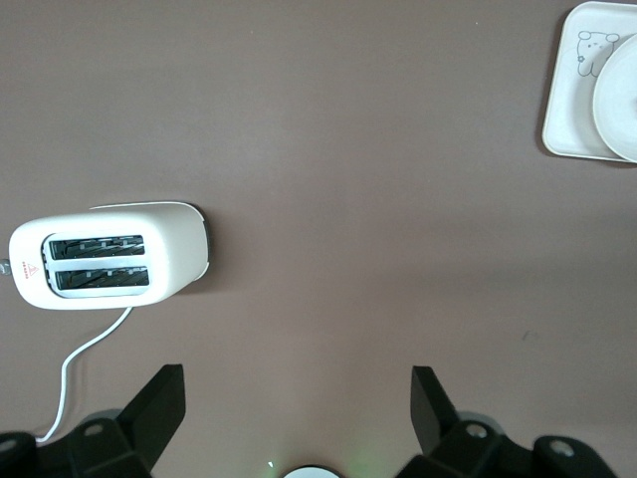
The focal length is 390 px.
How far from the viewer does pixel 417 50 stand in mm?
592

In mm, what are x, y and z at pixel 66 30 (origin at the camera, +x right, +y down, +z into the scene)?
(-406, -338, 608)

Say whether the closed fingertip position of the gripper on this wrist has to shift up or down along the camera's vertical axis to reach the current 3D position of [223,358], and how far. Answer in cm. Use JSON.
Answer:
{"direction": "down", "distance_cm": 14.6}

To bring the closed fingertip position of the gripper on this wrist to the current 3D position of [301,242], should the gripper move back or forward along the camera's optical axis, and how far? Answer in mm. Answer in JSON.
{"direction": "forward", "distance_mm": 487}

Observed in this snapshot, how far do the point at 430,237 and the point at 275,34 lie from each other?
1.335 feet

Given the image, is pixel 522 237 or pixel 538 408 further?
pixel 538 408

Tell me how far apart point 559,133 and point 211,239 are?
1.924ft

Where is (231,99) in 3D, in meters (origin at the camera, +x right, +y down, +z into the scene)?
(-0.145, -0.231, 0.616)

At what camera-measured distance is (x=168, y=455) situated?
73.3cm

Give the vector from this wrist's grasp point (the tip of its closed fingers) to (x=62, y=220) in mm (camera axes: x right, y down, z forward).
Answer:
(-331, -92, 340)

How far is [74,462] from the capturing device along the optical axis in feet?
0.303

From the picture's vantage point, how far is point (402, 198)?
0.632 metres

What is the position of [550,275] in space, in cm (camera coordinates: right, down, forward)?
(38.4, 5.4, 64.1)

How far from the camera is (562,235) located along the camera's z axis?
2.065 ft

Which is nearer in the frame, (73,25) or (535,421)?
(73,25)

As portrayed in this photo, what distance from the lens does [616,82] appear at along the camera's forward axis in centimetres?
58.2

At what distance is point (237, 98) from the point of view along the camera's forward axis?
2.020ft

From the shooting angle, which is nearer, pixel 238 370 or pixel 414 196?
pixel 414 196

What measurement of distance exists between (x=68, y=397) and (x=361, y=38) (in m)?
0.823

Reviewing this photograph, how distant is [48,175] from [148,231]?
30.6 cm

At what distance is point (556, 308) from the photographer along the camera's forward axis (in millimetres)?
650

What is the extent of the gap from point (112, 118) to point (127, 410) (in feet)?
2.096

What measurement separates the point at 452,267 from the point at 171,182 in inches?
19.34

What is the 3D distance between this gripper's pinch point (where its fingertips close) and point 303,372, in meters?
0.555

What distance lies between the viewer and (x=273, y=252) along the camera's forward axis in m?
0.656
